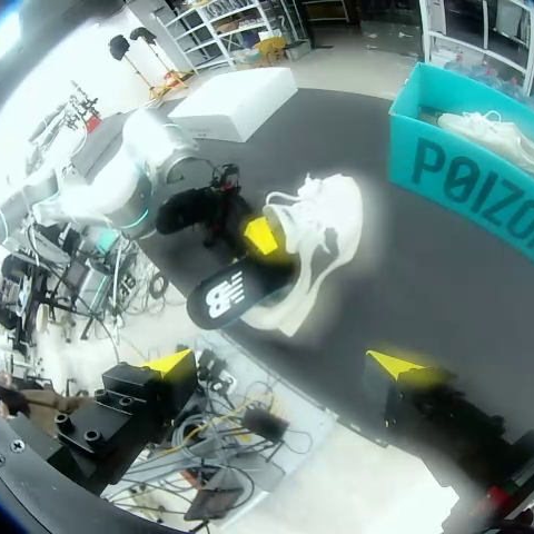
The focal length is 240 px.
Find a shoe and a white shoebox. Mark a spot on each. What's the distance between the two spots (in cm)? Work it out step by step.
Shoe: at (318, 221), depth ≈ 31.8 cm
White shoebox: at (235, 102), depth ≈ 49.8 cm
Difference in the image plane ≈ 41.3 cm
Depth difference = 49.8 − 31.8 = 18.0 cm
Total distance = √(difference in the image plane² + depth difference²) = √(41.3² + 18.0²) = 45.1 cm
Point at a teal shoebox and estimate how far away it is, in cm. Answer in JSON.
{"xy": [466, 194], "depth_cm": 28.1}
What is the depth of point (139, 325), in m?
1.457
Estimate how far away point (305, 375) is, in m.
0.331
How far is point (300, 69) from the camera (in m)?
2.111
